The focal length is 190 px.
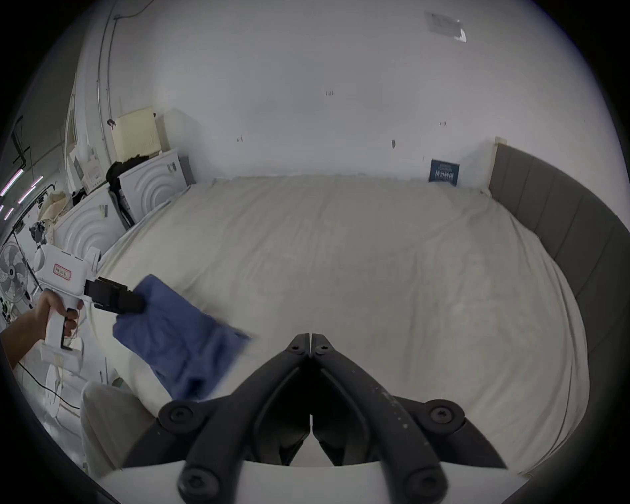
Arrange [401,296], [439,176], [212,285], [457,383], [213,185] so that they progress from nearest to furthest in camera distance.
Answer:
1. [457,383]
2. [401,296]
3. [212,285]
4. [439,176]
5. [213,185]

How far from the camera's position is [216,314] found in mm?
333

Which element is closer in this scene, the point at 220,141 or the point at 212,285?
the point at 212,285

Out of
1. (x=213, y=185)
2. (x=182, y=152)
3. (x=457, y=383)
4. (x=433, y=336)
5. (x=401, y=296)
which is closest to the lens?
(x=457, y=383)

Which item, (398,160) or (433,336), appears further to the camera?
(398,160)

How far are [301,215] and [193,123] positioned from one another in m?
1.39

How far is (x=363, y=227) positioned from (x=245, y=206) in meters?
0.47

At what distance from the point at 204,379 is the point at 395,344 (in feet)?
1.05

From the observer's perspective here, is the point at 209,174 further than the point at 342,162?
Yes

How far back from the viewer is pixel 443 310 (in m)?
0.29

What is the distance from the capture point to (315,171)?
1105 millimetres

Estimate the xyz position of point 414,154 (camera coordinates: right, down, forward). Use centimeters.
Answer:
(54.7, -53.8, 86.3)

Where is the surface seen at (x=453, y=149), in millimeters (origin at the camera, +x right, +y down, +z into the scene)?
(761, -565, 756)

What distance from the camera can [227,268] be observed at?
17.01 inches

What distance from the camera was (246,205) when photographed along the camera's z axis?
0.72m

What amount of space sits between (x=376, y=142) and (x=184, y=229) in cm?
103.1

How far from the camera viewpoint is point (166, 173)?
1.10 metres

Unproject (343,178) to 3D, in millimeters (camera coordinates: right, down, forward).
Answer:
(145, -372, 906)

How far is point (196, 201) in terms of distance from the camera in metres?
0.86

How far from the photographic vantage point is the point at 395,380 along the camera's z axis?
0.22 meters

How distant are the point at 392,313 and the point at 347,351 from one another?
10.8 cm

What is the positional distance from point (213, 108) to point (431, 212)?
1500 millimetres

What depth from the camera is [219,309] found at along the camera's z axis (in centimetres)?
34.1
